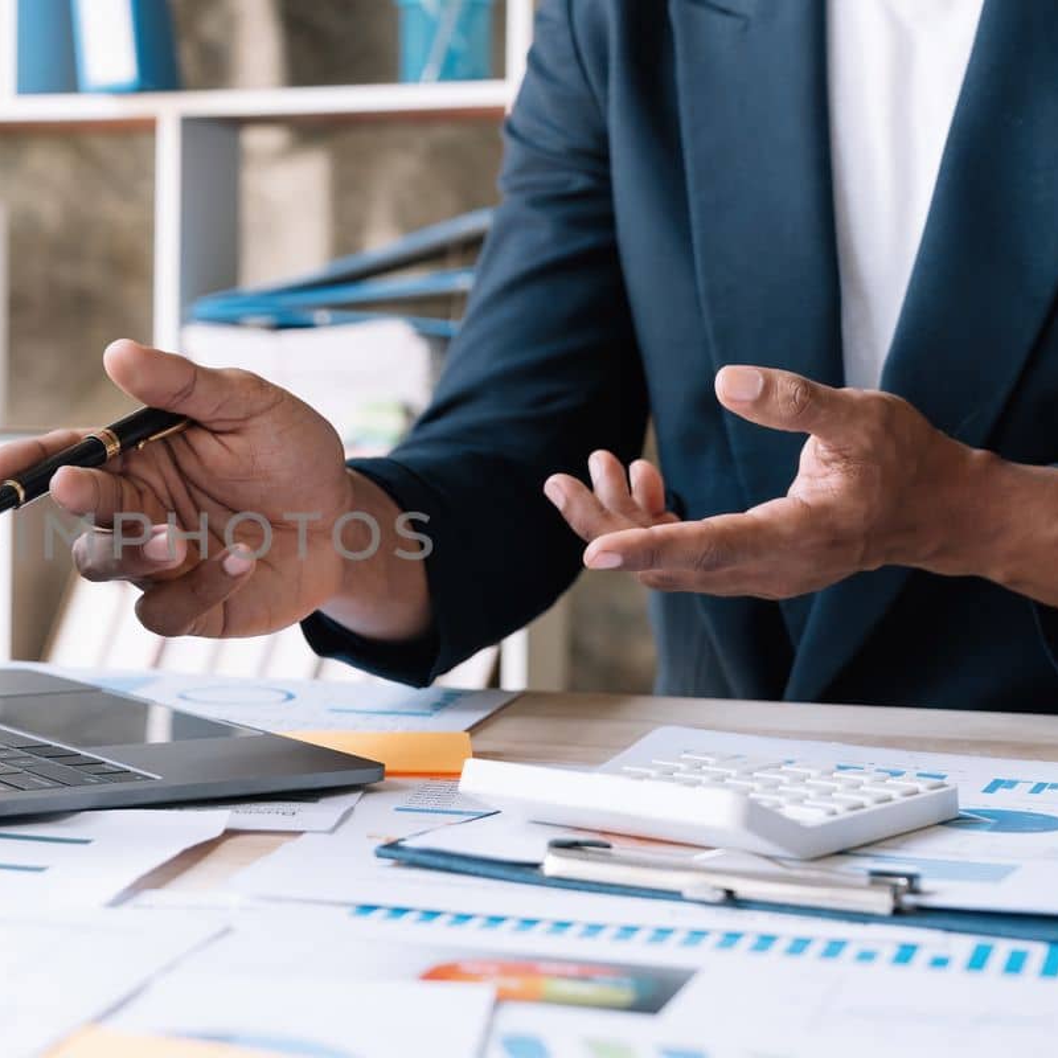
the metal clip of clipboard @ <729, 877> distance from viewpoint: 890 mm
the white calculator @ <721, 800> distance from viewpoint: 890 mm
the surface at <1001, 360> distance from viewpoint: 1340 mm
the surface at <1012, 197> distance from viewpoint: 1332 mm
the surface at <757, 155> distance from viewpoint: 1417 mm
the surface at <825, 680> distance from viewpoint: 1387 mm
